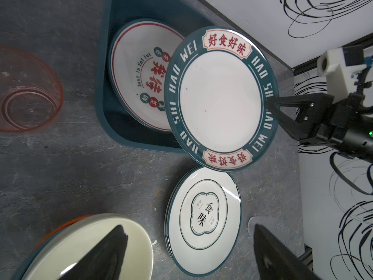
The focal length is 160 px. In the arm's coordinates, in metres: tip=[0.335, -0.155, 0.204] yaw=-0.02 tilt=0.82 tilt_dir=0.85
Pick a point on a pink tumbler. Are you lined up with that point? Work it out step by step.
Pink tumbler: pixel (14, 89)
Going straight down, the gripper lands at: (118, 190)
Error right in the image ≈ -0.128 m
Error up in the image ≈ 0.126 m
Image right, in the arm's axes = (cos(yaw), sin(yaw)) = (cos(-0.02), sin(-0.02)) = (1.000, -0.020)
Image up, in the arm's axes = (-sin(yaw), cos(yaw)) = (0.020, 1.000)
Move = error right × image right + error up × image up = -0.128 × (1.000, -0.020) + 0.126 × (0.020, 1.000) = (-0.125, 0.129) m
Target = tip + move = (0.335, -0.155) + (-0.125, 0.129) = (0.210, -0.026) m
Distance to move = √((-0.125)² + 0.129²) = 0.180 m
Lined up (within 0.02 m)? 0.180 ≥ 0.02, so no
